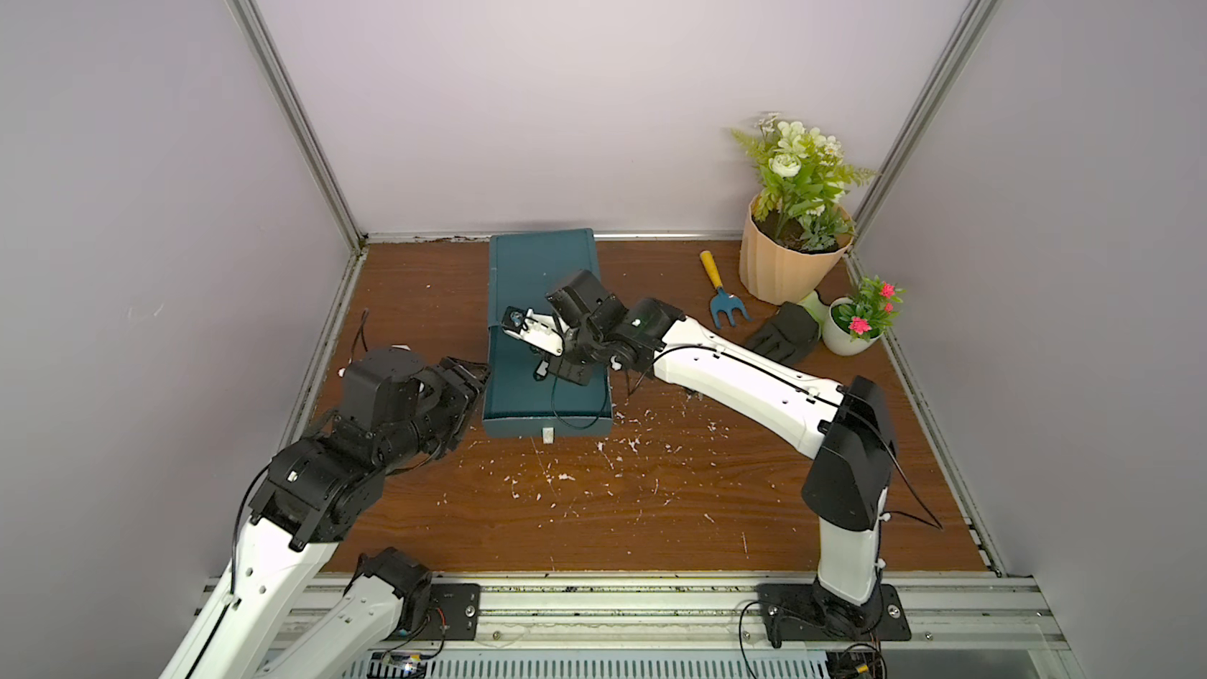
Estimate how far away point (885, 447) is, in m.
0.500
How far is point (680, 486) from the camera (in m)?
0.865
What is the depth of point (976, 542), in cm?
82.2
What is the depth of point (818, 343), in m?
1.038
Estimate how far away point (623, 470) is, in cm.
88.4
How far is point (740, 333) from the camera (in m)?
1.065
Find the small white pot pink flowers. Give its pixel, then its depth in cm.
(852, 325), 93.0 cm
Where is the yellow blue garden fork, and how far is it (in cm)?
(721, 302), 110.6 cm
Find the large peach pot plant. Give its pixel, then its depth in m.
(798, 223), 1.031 m
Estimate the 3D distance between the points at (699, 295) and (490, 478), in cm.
56.3
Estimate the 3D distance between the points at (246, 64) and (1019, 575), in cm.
149.6
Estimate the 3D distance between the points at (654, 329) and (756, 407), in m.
0.130
